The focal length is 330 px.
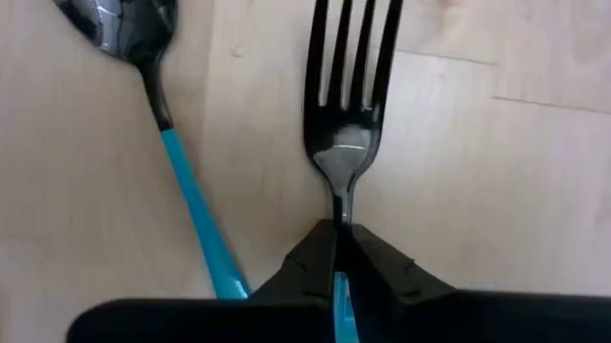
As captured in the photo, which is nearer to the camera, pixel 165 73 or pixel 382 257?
pixel 382 257

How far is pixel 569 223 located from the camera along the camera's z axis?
0.108 m

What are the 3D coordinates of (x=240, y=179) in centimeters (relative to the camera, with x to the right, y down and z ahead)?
(-2.1, 0.2, 10.3)

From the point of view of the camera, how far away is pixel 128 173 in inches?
4.01

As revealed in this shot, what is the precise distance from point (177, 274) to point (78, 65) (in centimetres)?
7.1

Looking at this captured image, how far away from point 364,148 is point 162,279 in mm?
77

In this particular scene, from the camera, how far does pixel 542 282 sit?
11.0 centimetres

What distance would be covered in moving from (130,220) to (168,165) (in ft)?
0.070

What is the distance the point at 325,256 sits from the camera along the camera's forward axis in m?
0.076

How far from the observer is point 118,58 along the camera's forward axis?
0.094 m

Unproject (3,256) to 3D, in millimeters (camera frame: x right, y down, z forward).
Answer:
(-95, 27, 103)

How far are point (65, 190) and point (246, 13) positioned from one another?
0.257 feet

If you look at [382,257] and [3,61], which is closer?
[382,257]

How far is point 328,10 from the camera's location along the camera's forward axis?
99 millimetres

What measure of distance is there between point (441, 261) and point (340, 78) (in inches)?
2.71

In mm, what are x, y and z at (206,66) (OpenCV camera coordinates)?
(-30, -32, 100)

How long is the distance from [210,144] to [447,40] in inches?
3.20

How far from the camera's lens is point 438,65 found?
4.01 inches

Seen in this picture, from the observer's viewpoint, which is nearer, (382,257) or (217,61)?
(382,257)

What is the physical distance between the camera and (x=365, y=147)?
9.8cm

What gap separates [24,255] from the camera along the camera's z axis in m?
0.103
